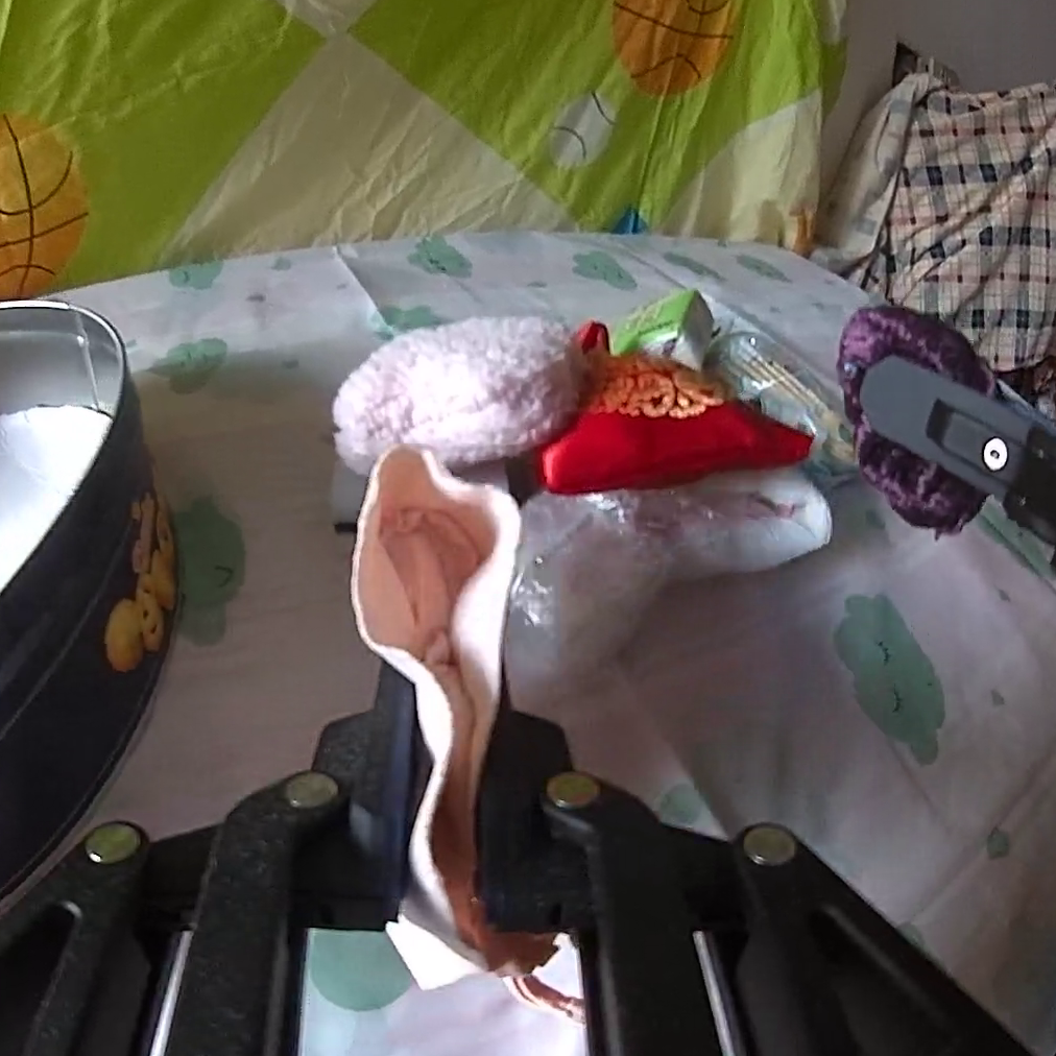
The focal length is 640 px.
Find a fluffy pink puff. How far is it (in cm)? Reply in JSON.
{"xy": [469, 392], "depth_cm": 16.3}
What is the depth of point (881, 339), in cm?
12.3
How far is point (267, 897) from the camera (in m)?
0.058
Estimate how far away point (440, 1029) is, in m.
0.102
